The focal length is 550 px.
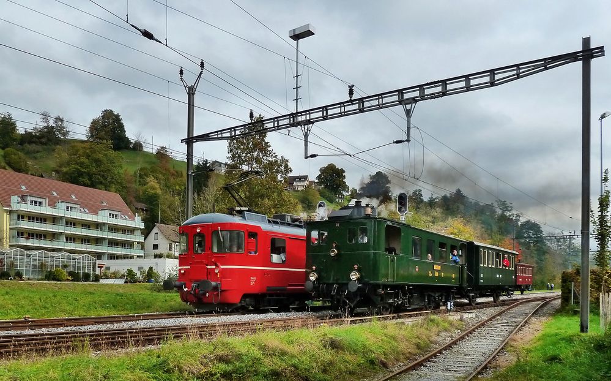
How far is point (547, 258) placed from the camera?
255ft

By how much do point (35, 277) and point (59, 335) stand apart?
39700 millimetres

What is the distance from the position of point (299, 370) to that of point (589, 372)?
502 cm

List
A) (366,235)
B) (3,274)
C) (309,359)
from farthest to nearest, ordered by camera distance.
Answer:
(3,274) > (366,235) > (309,359)

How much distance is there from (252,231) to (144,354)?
1025cm

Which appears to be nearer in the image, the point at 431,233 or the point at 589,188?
the point at 589,188

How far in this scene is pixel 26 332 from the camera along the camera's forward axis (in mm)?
12289

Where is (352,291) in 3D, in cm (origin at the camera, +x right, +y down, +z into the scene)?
(151, 325, 1753)

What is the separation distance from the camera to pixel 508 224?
72.9 meters

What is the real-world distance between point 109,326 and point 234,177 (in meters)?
19.5

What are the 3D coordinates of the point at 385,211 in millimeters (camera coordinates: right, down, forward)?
(7805, 2011, 53562)

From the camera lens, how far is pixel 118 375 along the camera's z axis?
7254mm

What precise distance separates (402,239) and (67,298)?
15.8 meters

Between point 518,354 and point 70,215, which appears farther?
point 70,215

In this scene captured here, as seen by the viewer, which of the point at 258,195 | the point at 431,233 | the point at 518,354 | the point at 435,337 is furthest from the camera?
the point at 258,195

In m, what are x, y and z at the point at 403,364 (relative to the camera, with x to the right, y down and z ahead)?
(2.02, 3.57, 11.20)

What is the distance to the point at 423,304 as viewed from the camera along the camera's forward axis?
71.8 ft

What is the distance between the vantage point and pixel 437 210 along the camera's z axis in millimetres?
67438

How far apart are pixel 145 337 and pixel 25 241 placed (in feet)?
176

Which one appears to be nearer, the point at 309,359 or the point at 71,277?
the point at 309,359

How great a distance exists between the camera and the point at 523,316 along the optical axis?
71.1 ft

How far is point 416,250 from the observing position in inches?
786

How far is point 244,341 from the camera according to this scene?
31.8ft
